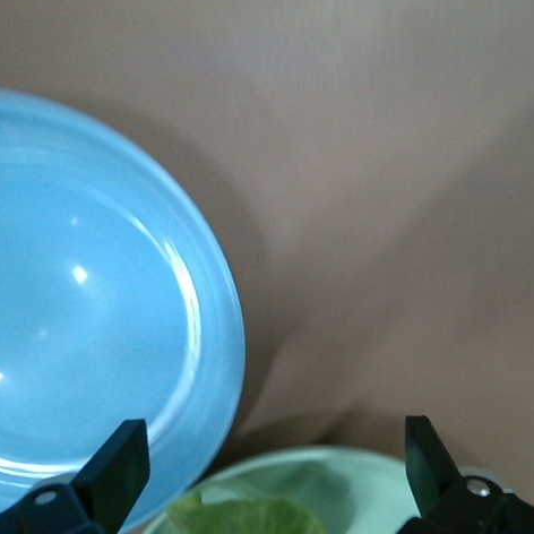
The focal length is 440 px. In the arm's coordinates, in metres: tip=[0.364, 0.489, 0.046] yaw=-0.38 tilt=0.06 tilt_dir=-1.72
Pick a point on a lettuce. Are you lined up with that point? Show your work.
Lettuce: pixel (241, 516)
Going straight down, the gripper lands at: (282, 371)
Offset right in the picture ≈ -0.020 m
Offset up in the picture ≈ -0.063 m
Picture right, in the arm's axes = (cos(yaw), sin(yaw)) = (cos(-0.38), sin(-0.38)) = (0.929, -0.371)
Picture up, in the arm's axes = (-sin(yaw), cos(yaw)) = (0.371, 0.929)
Move = offset right × picture right + offset up × picture up = -0.020 × (0.929, -0.371) + (-0.063) × (0.371, 0.929) = (-0.042, -0.051) m
New position = tip + move = (0.364, 0.489) + (-0.042, -0.051) = (0.322, 0.438) m
Distance to move = √((-0.042)² + (-0.051)²) = 0.066 m
Lined up (within 0.02 m)? 0.066 ≥ 0.02, so no
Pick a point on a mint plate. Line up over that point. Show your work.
Mint plate: pixel (373, 483)
Going straight down, the gripper lands at: (282, 371)
Offset right in the picture ≈ 0.045 m
Offset up in the picture ≈ -0.061 m
Picture right, in the arm's axes = (cos(yaw), sin(yaw)) = (cos(-0.38), sin(-0.38)) = (0.929, -0.371)
Picture up, in the arm's axes = (-sin(yaw), cos(yaw)) = (0.371, 0.929)
Move = offset right × picture right + offset up × picture up = 0.045 × (0.929, -0.371) + (-0.061) × (0.371, 0.929) = (0.019, -0.073) m
New position = tip + move = (0.364, 0.489) + (0.019, -0.073) = (0.383, 0.416) m
Distance to move = √(0.019² + (-0.073)²) = 0.075 m
Lined up to begin with (within 0.02 m)? 0.075 ≥ 0.02, so no
